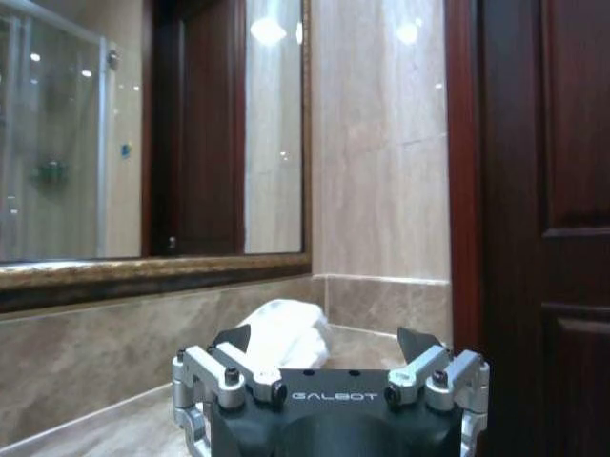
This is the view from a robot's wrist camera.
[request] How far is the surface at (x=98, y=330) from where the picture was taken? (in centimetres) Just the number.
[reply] 47.7
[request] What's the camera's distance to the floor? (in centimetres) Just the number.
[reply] not in view
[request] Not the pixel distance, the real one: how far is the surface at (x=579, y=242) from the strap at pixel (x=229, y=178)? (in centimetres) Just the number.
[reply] no strap visible
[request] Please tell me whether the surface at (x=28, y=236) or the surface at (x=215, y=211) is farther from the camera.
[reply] surface at (x=28, y=236)
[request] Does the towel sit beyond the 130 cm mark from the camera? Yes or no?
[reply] no
